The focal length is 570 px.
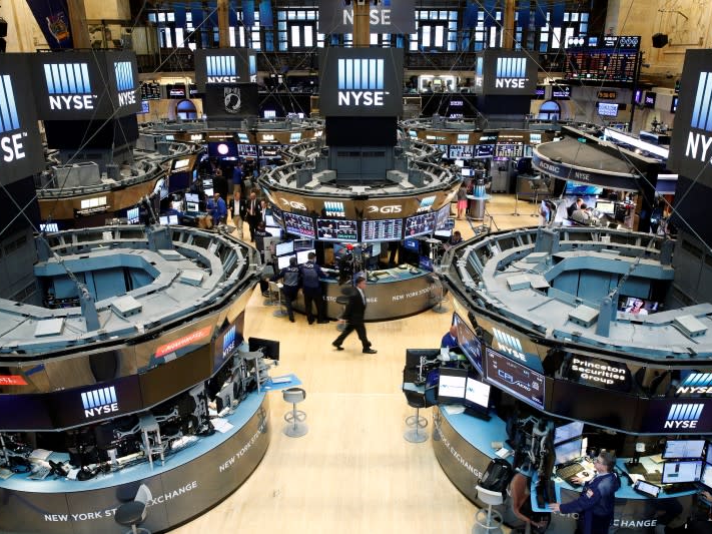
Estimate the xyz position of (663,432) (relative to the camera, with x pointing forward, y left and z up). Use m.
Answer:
(6.70, -3.58, -1.92)

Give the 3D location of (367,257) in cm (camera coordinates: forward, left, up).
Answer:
(1478, -28, 23)

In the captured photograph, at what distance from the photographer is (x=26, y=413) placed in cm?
678

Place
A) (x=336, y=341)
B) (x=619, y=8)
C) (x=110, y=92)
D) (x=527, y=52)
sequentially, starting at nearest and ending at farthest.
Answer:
(x=336, y=341) → (x=110, y=92) → (x=527, y=52) → (x=619, y=8)

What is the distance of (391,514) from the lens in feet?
26.3

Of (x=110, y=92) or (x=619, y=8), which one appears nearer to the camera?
(x=110, y=92)

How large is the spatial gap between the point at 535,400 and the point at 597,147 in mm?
13423

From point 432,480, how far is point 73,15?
49.4ft

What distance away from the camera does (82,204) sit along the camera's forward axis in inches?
576

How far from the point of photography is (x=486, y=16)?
39.0 m

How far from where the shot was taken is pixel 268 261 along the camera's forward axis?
587 inches

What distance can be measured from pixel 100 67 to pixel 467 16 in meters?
30.3

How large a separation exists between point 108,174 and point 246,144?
11221 millimetres

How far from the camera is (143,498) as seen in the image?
7027mm

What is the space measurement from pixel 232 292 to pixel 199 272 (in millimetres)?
1179

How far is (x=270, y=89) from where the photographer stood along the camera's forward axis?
38101 mm

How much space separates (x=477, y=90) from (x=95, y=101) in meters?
17.2

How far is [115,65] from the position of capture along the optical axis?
612 inches

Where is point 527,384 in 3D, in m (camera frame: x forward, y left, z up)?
(7.21, -2.15, -1.47)

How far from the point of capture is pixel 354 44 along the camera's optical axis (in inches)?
603

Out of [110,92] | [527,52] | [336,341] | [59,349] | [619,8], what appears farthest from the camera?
[619,8]
